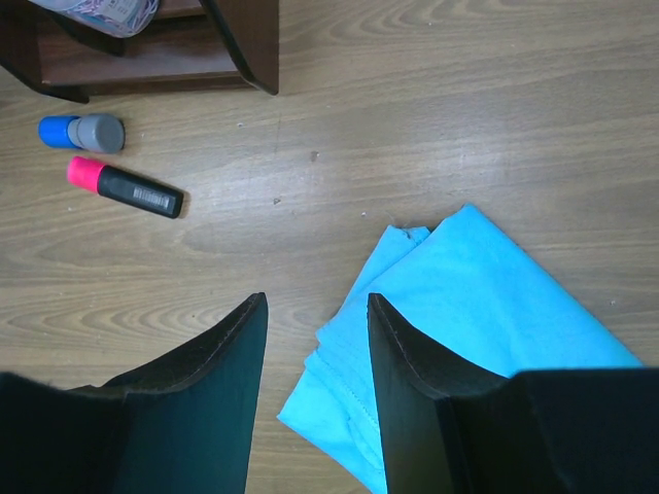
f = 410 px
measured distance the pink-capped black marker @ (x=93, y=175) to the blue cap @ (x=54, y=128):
2 in
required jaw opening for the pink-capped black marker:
1 in
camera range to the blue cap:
13 in
